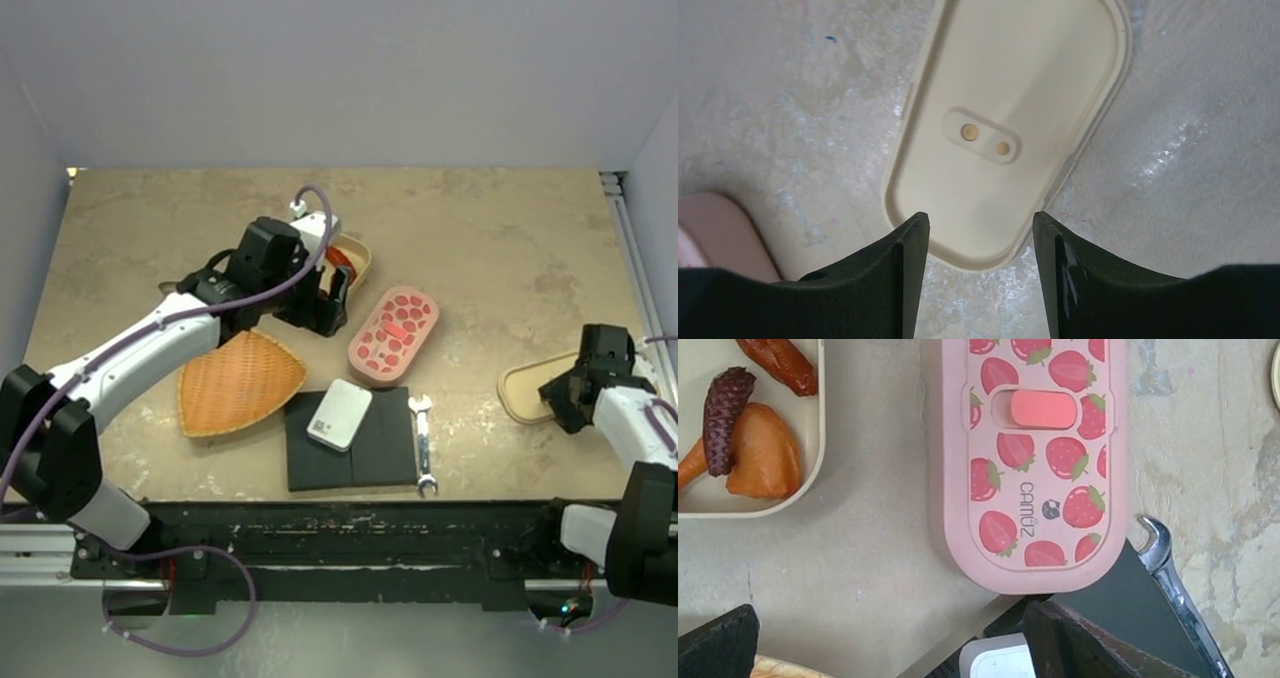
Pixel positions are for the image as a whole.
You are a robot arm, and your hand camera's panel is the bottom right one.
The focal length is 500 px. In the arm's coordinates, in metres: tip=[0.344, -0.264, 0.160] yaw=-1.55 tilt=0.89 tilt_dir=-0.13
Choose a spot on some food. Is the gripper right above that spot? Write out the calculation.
Food: pixel (765, 457)
Going straight down, the gripper lands at: (867, 576)
Error right in the image: about -0.054 m
Error up in the image: about 0.062 m
Image right, in the arm's axes = (cos(yaw), sin(yaw)) = (cos(-1.55), sin(-1.55)) = (0.021, -1.000)
Image up, in the arm's axes = (-sin(yaw), cos(yaw)) = (1.000, 0.021)
Move = error right * image right + error up * image up = -0.054 * (0.021, -1.000) + 0.062 * (1.000, 0.021) = (0.061, 0.055) m
New position = tip + move = (0.344, -0.264) + (0.061, 0.055) = (0.405, -0.209) m
Distance to move = sqrt(0.061^2 + 0.055^2) = 0.082 m
Lined up (within 0.02 m)? 0.082 >= 0.02, so no
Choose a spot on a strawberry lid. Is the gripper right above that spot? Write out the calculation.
Strawberry lid: pixel (1034, 476)
Going straight down, the gripper lands at: (867, 576)
Error right in the image: about 0.080 m
Error up in the image: about 0.053 m
Image right, in the arm's axes = (cos(yaw), sin(yaw)) = (cos(-1.55), sin(-1.55)) = (0.021, -1.000)
Image up, in the arm's axes = (-sin(yaw), cos(yaw)) = (1.000, 0.021)
Move = error right * image right + error up * image up = 0.080 * (0.021, -1.000) + 0.053 * (1.000, 0.021) = (0.055, -0.079) m
New position = tip + move = (0.344, -0.264) + (0.055, -0.079) = (0.399, -0.343) m
Distance to move = sqrt(0.055^2 + (-0.079)^2) = 0.096 m
Lined up (within 0.02 m)? 0.096 >= 0.02, so no
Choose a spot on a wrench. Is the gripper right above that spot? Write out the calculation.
Wrench: pixel (1177, 594)
Going straight down, the gripper lands at: (867, 576)
Error right in the image: about 0.204 m
Error up in the image: about -0.014 m
Image right, in the arm's axes = (cos(yaw), sin(yaw)) = (cos(-1.55), sin(-1.55)) = (0.021, -1.000)
Image up, in the arm's axes = (-sin(yaw), cos(yaw)) = (1.000, 0.021)
Move = error right * image right + error up * image up = 0.204 * (0.021, -1.000) + (-0.014) * (1.000, 0.021) = (-0.010, -0.204) m
New position = tip + move = (0.344, -0.264) + (-0.010, -0.204) = (0.334, -0.468) m
Distance to move = sqrt((-0.010)^2 + (-0.204)^2) = 0.204 m
Lined up (within 0.02 m)? 0.204 >= 0.02, so no
